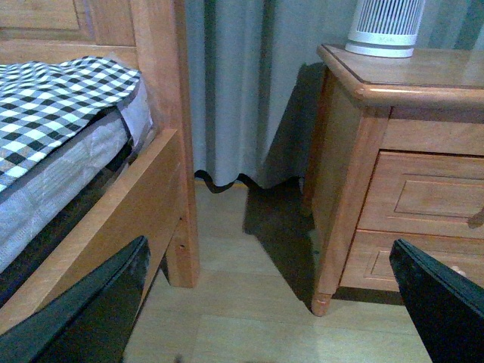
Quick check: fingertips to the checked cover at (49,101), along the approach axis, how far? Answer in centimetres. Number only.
20.5
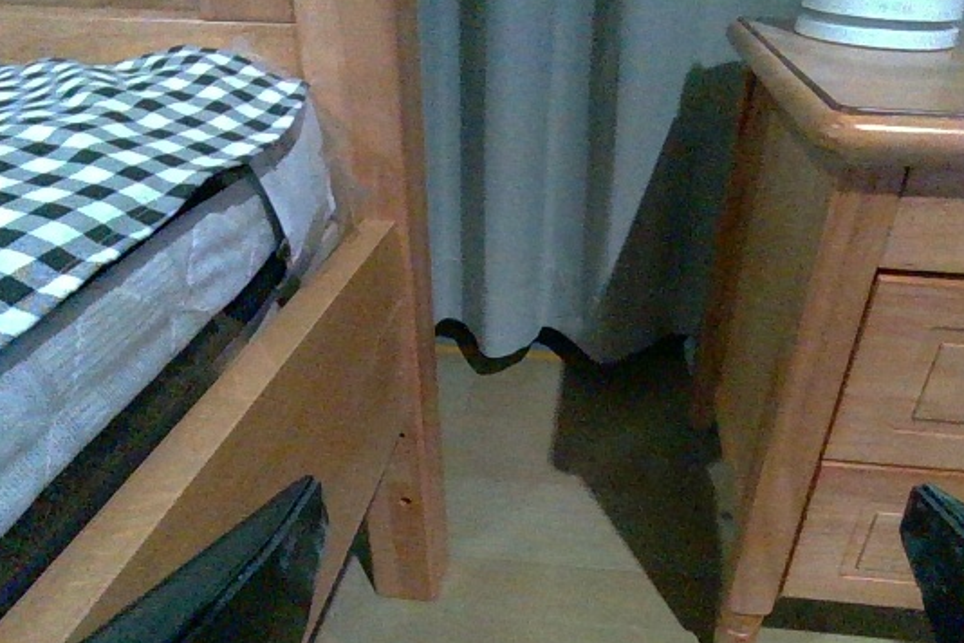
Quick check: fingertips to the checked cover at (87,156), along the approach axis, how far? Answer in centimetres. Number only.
20.5
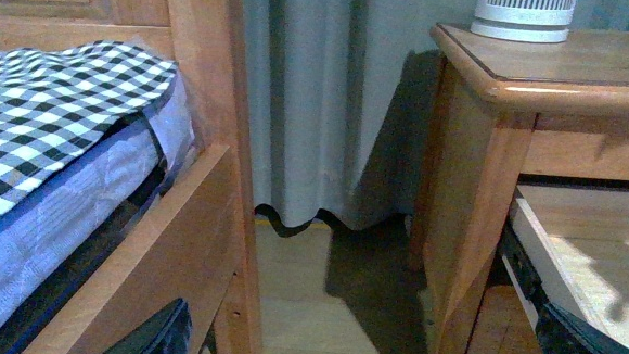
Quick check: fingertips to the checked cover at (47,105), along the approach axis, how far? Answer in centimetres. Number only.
20.5
